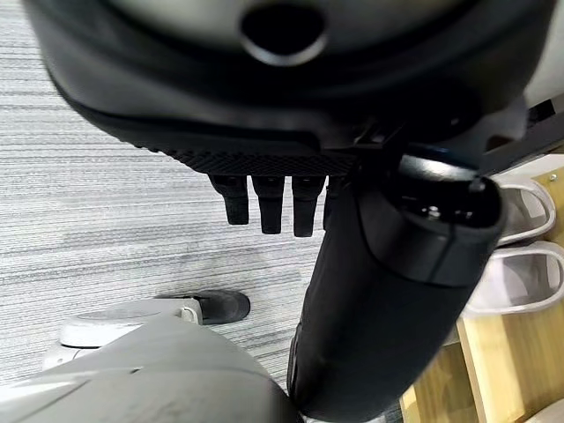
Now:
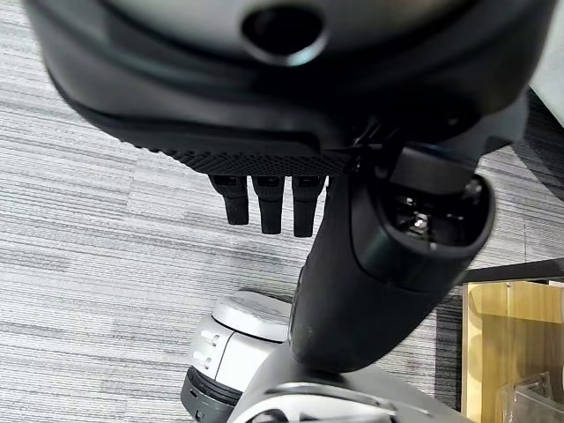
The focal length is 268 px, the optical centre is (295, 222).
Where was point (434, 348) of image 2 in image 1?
hidden
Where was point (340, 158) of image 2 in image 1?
on the gripper
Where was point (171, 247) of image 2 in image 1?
[59, 276]
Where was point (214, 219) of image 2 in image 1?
[102, 235]
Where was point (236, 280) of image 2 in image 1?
[145, 289]
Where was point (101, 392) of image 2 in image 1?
out of view
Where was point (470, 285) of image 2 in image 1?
hidden
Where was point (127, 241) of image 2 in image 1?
[6, 284]
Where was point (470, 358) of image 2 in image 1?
hidden
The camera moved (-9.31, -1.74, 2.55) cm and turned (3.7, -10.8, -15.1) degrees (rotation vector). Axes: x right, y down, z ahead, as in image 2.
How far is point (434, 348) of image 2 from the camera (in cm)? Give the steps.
Same point in image 1: hidden, so can't triangulate
Depth by eye ~ 55.8 cm
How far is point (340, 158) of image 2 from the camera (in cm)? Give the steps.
Same point in image 1: it moves with the camera, so can't triangulate
Depth by eye ~ 6.5 cm
